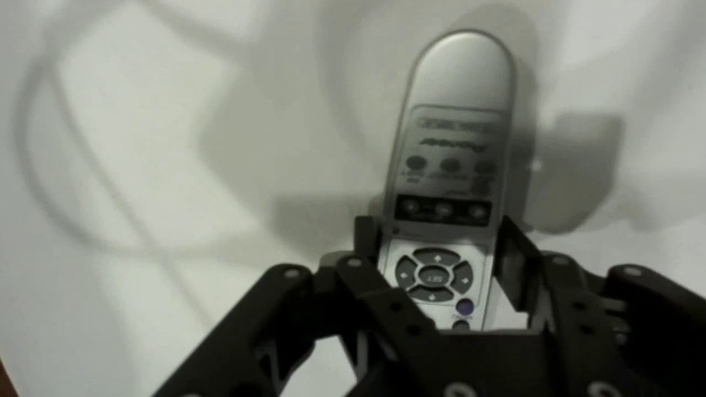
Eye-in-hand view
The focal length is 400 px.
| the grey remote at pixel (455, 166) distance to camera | 14.1 centimeters |
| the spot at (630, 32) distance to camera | 14.4 centimeters |
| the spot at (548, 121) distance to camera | 15.2 centimeters |
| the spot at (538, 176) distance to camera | 16.0 centimeters |
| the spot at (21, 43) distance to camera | 16.3 centimeters |
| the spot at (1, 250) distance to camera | 19.4 centimeters |
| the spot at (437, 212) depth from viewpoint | 14.6 centimeters |
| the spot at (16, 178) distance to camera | 18.1 centimeters |
